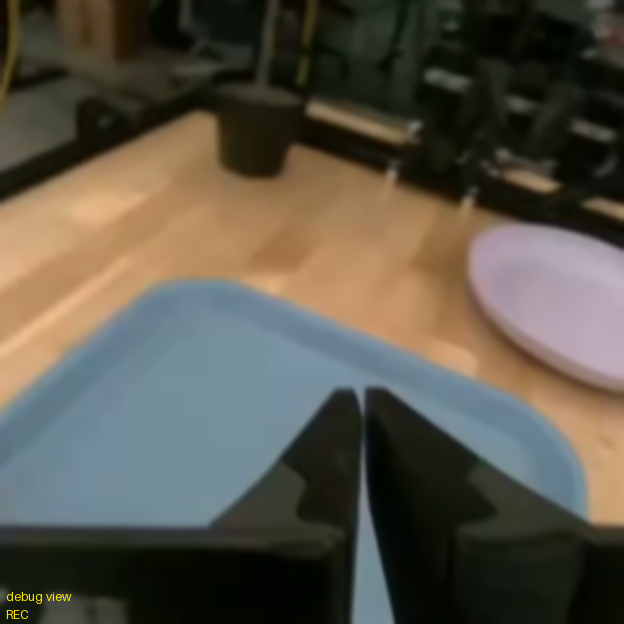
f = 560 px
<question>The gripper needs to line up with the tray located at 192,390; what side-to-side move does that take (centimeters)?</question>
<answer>Left 8.6 cm</answer>
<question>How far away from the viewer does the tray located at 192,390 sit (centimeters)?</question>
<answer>39.6 cm</answer>
